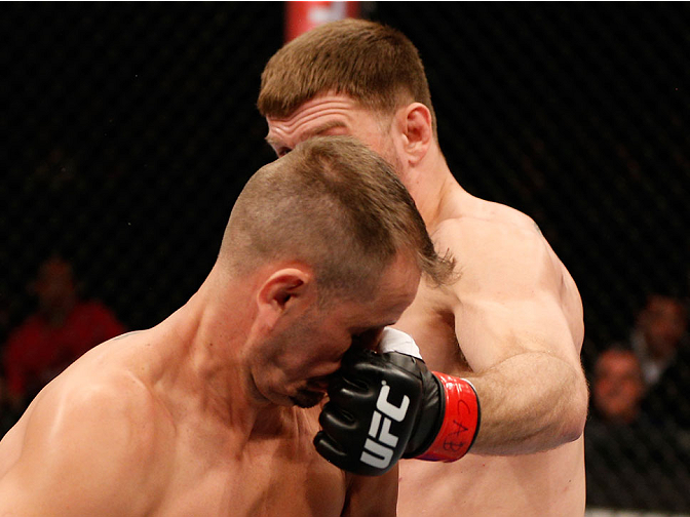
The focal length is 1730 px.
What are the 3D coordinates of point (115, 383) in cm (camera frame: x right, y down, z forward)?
(-24, 13, 183)

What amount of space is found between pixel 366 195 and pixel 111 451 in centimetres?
38

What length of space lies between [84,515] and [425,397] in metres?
0.42

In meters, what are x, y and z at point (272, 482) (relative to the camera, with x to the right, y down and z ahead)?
(-0.09, 0.27, 2.08)

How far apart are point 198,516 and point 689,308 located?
14.7ft

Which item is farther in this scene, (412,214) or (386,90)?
(386,90)

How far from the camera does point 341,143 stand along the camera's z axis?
6.35ft

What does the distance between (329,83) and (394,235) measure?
0.99 metres

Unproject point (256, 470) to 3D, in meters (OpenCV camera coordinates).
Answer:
(-0.11, 0.25, 2.07)

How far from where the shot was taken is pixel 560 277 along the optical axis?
8.70 feet

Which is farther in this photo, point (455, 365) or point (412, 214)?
point (455, 365)

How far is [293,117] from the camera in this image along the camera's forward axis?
2842 millimetres

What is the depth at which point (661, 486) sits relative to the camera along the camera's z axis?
17.5ft

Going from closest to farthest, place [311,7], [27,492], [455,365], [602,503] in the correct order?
[27,492], [455,365], [311,7], [602,503]

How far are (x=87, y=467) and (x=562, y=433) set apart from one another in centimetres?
71

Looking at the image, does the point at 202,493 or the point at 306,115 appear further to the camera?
the point at 306,115

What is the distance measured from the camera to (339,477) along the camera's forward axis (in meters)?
2.16

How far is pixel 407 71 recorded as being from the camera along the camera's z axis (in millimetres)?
2975

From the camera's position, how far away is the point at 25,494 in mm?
1684

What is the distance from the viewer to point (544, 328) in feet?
7.63

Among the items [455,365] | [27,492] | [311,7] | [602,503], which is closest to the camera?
[27,492]

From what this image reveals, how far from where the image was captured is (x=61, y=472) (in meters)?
1.70

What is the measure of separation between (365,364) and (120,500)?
0.30 metres
